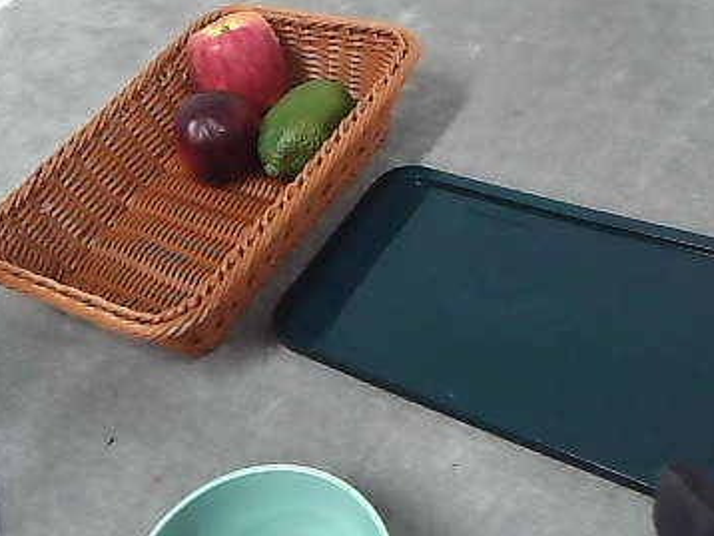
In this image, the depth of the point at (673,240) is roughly 0.522 m.
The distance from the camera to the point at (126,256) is 0.602 m.
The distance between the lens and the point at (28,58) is 0.830 m.
